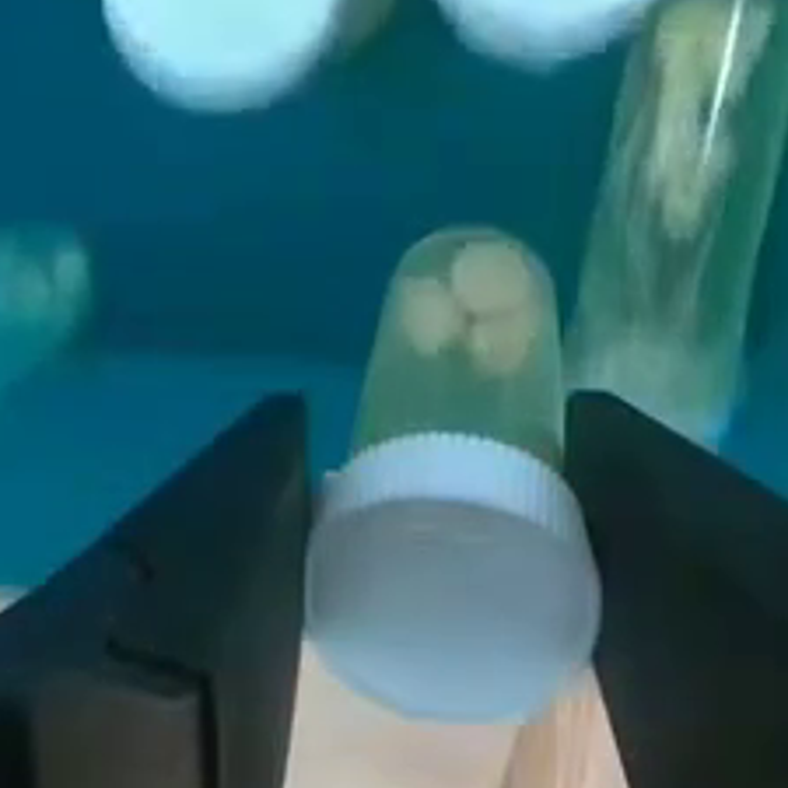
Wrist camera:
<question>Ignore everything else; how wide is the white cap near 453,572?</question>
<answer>0.9 in</answer>
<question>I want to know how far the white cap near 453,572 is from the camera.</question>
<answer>3.4 in</answer>
